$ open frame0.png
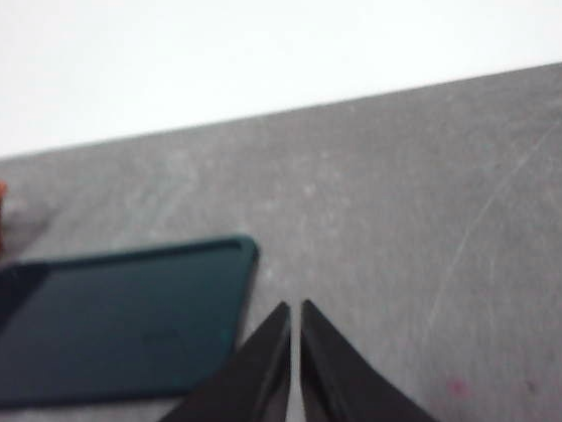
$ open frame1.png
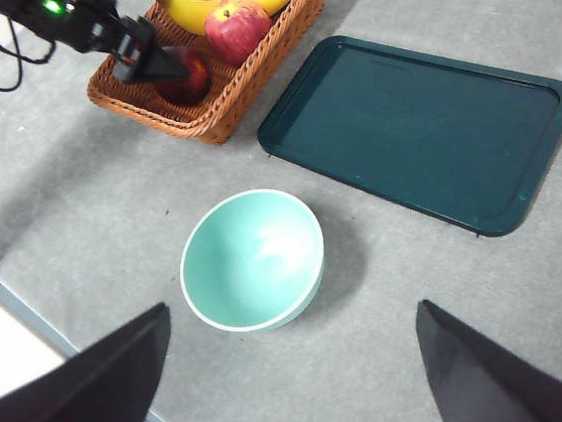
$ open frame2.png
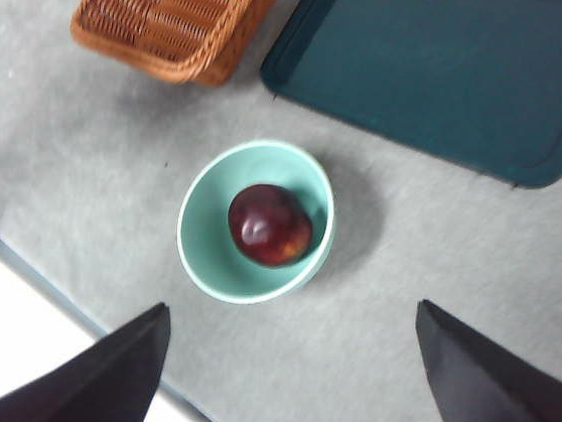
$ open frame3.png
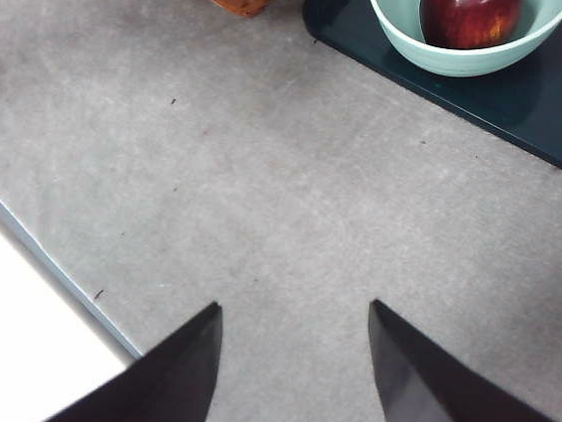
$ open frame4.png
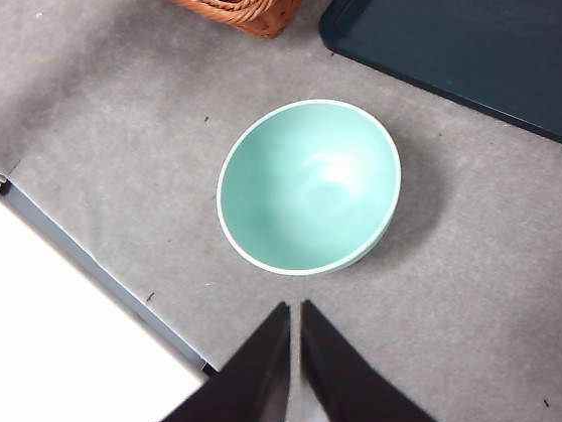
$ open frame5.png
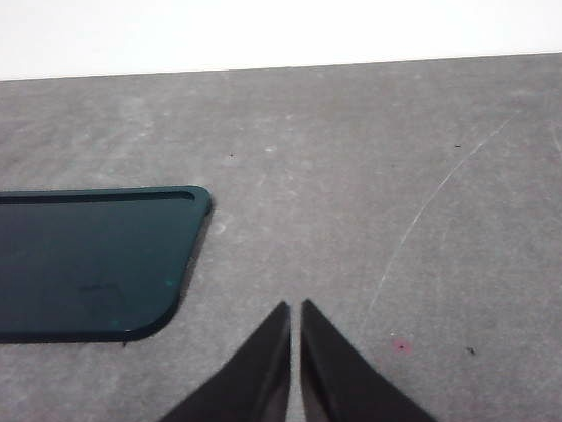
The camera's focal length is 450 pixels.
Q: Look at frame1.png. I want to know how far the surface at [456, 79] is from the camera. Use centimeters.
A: 44 centimeters.
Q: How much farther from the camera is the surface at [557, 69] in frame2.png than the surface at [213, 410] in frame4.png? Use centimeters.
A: 25 centimeters.
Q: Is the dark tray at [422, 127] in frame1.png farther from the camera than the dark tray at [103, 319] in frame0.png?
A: Yes.
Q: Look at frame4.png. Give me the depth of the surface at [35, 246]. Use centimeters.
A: 41 centimeters.
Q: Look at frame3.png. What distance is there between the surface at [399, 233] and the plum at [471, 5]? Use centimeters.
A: 14 centimeters.
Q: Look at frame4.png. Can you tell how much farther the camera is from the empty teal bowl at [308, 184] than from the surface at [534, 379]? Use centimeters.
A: 9 centimeters.
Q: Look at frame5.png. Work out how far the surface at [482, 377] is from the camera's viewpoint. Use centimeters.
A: 23 centimeters.
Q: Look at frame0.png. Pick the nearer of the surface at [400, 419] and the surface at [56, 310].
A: The surface at [400, 419].
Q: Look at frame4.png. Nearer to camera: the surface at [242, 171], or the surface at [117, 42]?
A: The surface at [242, 171].
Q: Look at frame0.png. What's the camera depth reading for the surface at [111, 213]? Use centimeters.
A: 53 centimeters.
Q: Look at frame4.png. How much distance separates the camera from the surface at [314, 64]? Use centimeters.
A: 38 centimeters.
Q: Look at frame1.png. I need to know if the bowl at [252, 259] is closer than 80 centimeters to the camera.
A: Yes.
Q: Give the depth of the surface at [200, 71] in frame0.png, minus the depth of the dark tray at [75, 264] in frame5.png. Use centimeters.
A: 37 centimeters.
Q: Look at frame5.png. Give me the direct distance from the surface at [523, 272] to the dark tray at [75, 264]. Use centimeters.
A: 30 centimeters.
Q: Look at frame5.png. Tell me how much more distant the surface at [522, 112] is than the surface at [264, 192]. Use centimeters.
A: 10 centimeters.
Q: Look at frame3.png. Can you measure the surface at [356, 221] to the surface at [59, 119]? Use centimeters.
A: 27 centimeters.
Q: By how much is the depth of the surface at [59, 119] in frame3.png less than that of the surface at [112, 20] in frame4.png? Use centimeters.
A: 10 centimeters.
